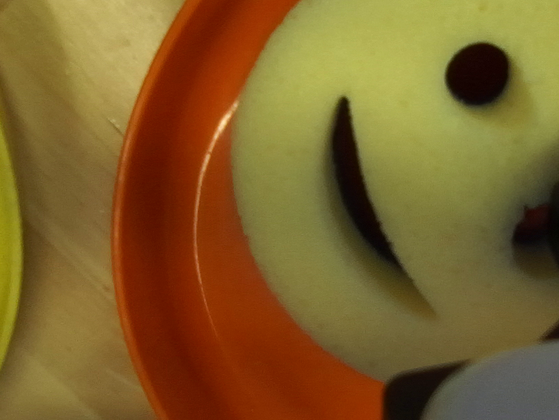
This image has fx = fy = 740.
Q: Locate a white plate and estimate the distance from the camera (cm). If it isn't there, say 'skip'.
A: skip
Q: I need the actual distance from the spot at pixel (510, 241) to the spot at pixel (312, 141), not the on-screen one. Reply in plain English.
A: The distance separating the spot at pixel (510, 241) and the spot at pixel (312, 141) is roughly 5 cm.
Q: Next: the spot at pixel (405, 379) or the smiley sponge at pixel (470, 211), which is closer to the camera? Reply in plain English. If it isn't there, say 'skip'.
A: Of the spot at pixel (405, 379) and the smiley sponge at pixel (470, 211), the shallower in depth is the spot at pixel (405, 379).
Q: Is the camera more than 27 cm away from the spot at pixel (435, 59)?
A: no
